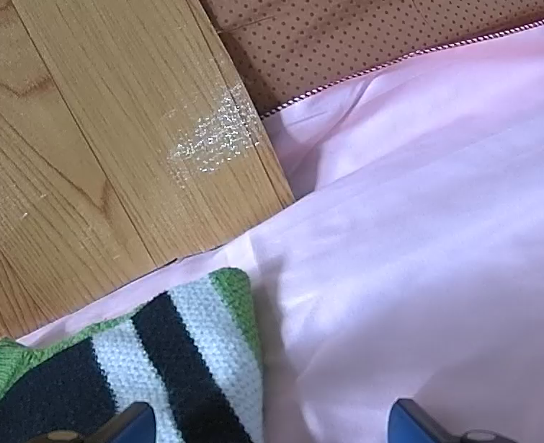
front-most of the bare sheet at 498,255, the point at 58,190:
The bare sheet at 498,255.
camera range to the point at 445,366:
17.0 cm.
camera-to-point at 296,144 distance:
30.2 cm.
